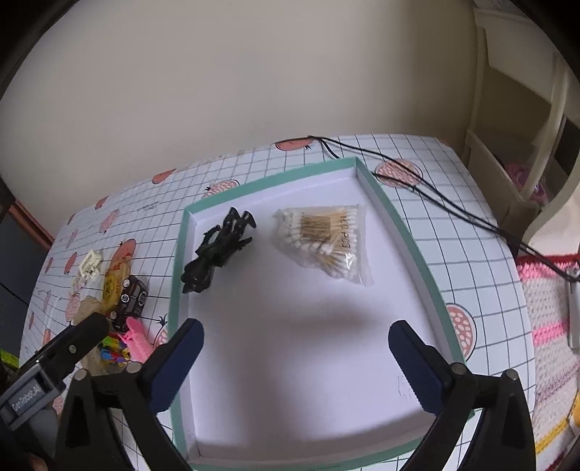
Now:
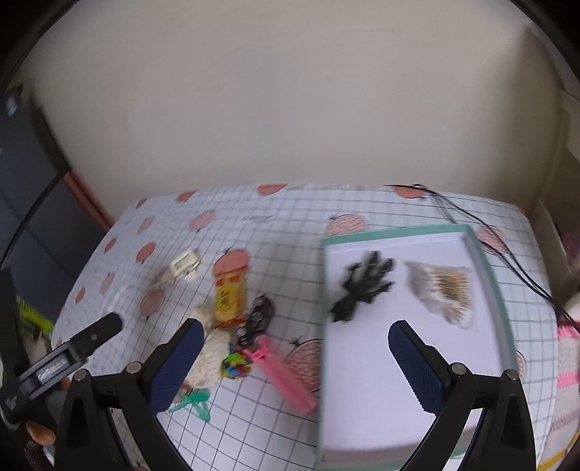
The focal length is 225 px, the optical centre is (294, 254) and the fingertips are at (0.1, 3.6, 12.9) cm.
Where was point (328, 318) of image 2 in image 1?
[181, 289]
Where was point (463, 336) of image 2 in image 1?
[355, 292]
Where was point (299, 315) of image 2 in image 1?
[166, 291]
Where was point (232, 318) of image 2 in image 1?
[112, 305]
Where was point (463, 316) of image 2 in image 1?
[343, 263]
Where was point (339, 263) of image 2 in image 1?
[202, 230]
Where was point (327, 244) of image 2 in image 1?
[190, 213]
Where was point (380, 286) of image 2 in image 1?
[235, 244]
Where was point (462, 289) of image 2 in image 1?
[341, 230]
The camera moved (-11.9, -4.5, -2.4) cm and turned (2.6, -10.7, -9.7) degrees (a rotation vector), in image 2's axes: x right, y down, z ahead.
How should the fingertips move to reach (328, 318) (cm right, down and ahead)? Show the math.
In image 1: (181, 289)
Lens distortion: too large to triangulate
Estimated depth: about 24.8 cm
Right of the camera: about 3.9 cm
Down from the camera: about 7.3 cm
From the fingertips = (right, down, depth) - fingertips = (3.9, 7.3, 24.8) - (0.1, 3.6, 12.9) = (3.8, 3.7, 11.9) cm
Between the fingers? no
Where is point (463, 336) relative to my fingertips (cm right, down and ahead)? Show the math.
In image 1: (355, 292)
Lens distortion: too large to triangulate
Estimated depth: about 19.6 cm
Right of the camera: about 20.0 cm
Down from the camera: about 9.7 cm
From the fingertips = (right, down, depth) - fingertips = (20.0, 9.7, 19.6) - (0.1, 3.6, 12.9) = (19.9, 6.1, 6.7) cm
Between the fingers? no
